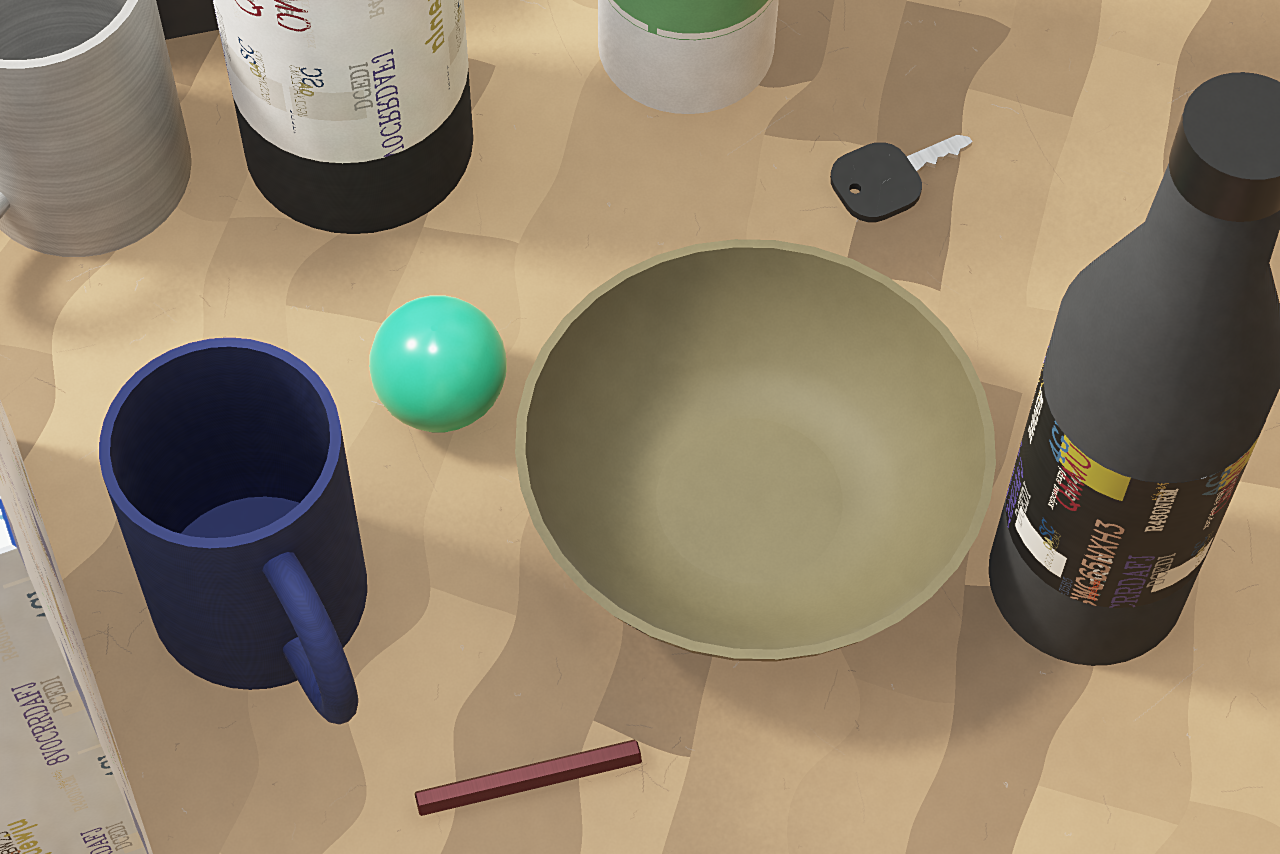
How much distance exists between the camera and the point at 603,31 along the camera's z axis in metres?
0.880

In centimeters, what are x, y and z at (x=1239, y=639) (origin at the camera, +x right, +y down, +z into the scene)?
(17.9, 6.4, 79.5)

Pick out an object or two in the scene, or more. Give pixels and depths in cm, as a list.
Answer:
- bowl [755, 449]: 82.0 cm
- ball [437, 363]: 79.3 cm

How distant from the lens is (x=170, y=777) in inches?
30.29

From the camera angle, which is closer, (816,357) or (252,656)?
(252,656)

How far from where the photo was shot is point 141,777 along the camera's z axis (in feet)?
2.524

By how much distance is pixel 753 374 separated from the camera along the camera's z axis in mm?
829

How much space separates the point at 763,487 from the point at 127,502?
0.668ft

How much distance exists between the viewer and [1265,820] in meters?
0.767

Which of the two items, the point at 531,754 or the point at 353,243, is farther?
the point at 353,243

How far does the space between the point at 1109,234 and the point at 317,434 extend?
10.87 inches

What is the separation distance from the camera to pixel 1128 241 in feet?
2.165

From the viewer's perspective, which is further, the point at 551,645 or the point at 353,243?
the point at 353,243

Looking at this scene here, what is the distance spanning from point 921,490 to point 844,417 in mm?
38

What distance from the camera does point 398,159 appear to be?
83.3 centimetres

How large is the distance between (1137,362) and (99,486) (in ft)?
1.086

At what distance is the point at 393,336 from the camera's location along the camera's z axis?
2.623 feet

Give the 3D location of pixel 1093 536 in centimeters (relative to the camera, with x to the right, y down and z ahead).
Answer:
(12.3, 3.0, 72.3)
